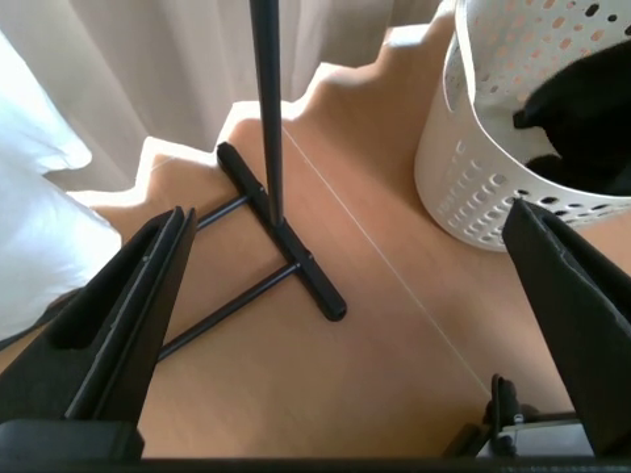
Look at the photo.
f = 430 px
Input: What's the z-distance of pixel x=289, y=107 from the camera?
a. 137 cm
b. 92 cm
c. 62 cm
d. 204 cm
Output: b
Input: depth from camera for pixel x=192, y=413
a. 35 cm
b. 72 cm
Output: b
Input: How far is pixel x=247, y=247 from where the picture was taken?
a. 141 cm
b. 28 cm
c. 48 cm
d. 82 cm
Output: d
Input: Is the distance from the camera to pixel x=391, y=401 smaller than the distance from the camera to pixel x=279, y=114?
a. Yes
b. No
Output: b
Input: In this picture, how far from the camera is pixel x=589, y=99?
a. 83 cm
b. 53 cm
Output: b
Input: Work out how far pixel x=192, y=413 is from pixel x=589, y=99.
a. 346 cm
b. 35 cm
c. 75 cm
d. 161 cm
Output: c
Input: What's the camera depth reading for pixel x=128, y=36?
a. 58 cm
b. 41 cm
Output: a
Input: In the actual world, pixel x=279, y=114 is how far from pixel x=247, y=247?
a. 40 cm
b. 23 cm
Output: a
